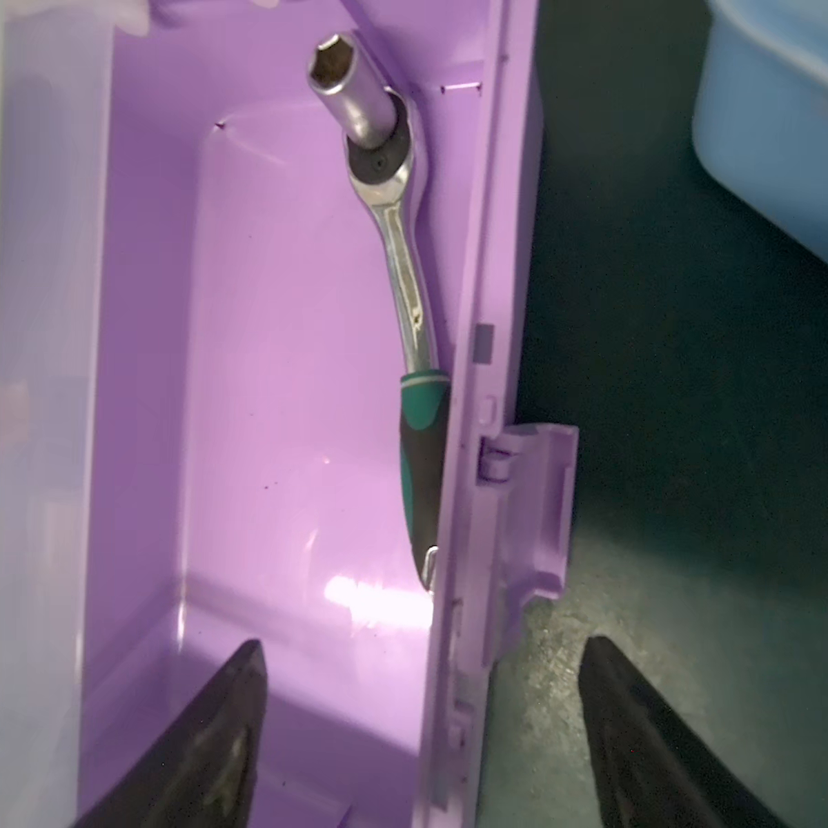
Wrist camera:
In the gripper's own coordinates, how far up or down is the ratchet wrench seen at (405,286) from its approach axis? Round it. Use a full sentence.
Aligning the fingers with the ratchet wrench seen at (405,286), as seen in the wrist camera, takes a vertical move of 5cm up.

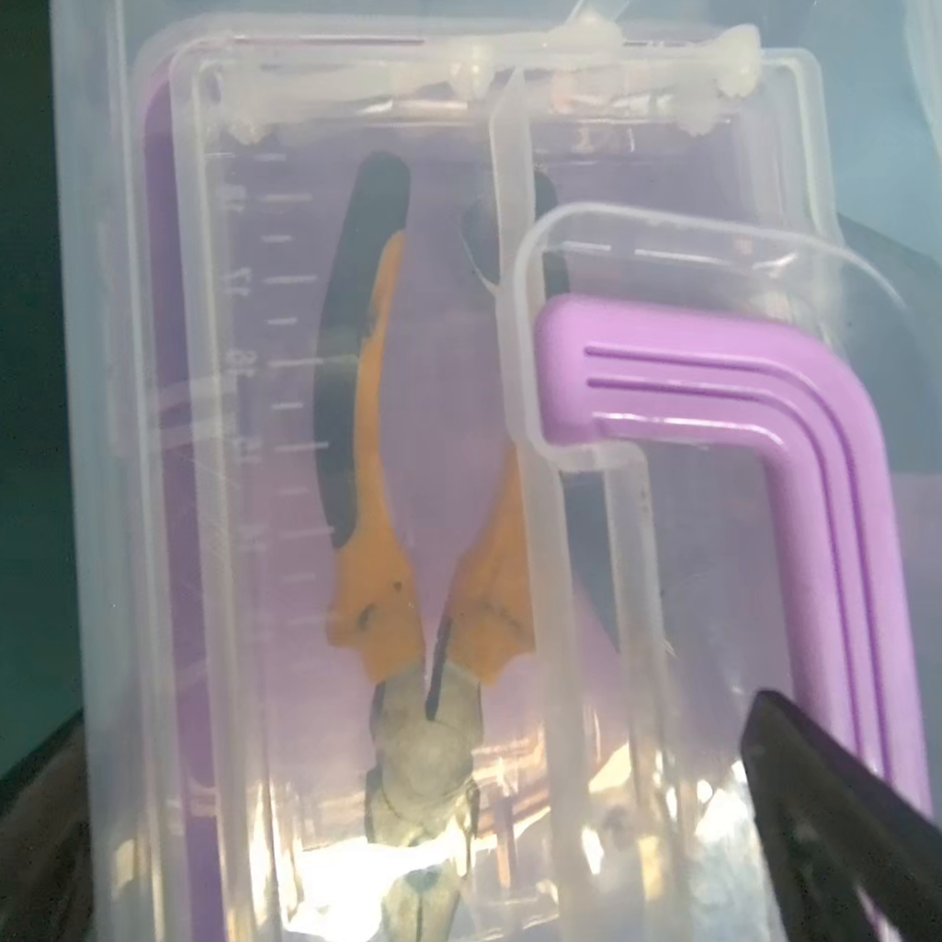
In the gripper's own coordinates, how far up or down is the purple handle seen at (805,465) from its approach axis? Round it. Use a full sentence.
Aligning the fingers with the purple handle seen at (805,465), as seen in the wrist camera, takes a vertical move of 4cm up.

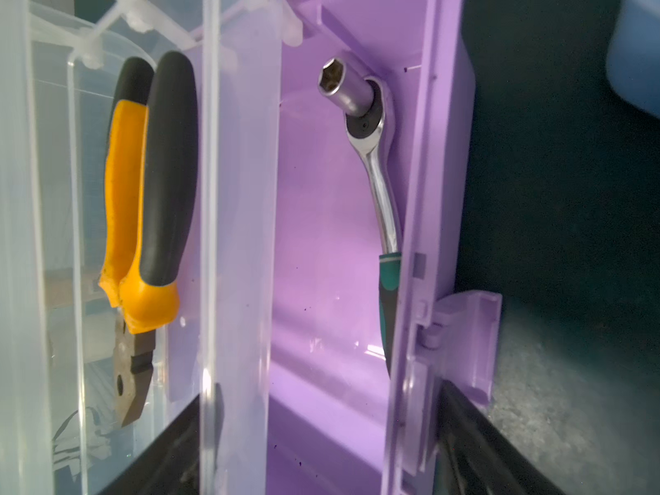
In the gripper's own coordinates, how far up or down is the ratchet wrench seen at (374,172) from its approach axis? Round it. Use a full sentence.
Aligning the fingers with the ratchet wrench seen at (374,172), as seen in the wrist camera, takes a vertical move of 6cm up.

